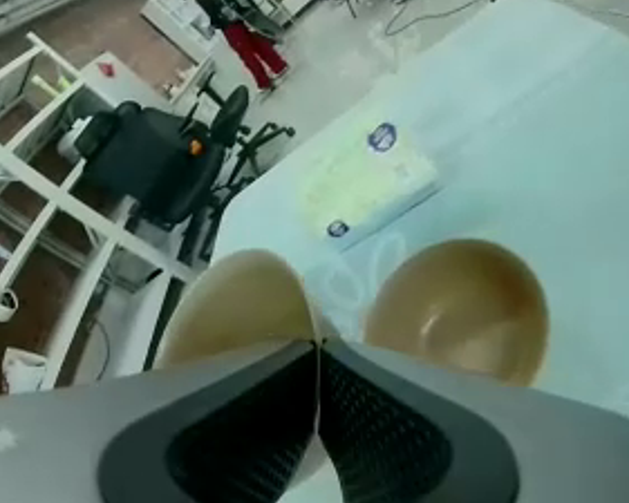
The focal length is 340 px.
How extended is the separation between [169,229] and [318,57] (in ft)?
7.016

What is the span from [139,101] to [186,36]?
7.290ft

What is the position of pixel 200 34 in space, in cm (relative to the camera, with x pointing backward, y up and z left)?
(-400.5, 301.1, 167.4)

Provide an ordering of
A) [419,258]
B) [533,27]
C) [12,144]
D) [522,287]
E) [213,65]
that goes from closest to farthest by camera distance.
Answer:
[522,287], [419,258], [533,27], [12,144], [213,65]

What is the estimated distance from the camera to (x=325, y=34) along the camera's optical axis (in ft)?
10.018

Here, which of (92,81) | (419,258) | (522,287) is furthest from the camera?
(92,81)

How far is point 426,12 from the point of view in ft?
5.847

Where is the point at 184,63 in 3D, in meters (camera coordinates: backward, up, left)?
(-3.973, 2.503, 1.823)

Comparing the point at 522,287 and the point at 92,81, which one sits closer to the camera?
the point at 522,287

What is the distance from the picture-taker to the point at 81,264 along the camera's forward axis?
221.9cm

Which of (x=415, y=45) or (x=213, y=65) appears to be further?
(x=213, y=65)

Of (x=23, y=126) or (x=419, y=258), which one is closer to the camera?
(x=419, y=258)

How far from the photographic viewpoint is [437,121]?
340 mm

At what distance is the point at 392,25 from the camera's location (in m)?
2.024

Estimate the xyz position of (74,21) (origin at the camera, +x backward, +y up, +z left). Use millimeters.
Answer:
(-2729, 2412, 2742)

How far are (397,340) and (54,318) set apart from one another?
8.377 feet

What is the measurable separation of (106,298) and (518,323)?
107.25 inches

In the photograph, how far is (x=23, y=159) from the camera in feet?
6.377

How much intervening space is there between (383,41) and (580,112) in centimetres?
223.8

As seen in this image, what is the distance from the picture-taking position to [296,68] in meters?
3.091

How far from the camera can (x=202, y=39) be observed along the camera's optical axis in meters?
4.022

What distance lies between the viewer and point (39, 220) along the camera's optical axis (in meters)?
1.599

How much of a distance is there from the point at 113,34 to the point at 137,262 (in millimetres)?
2867
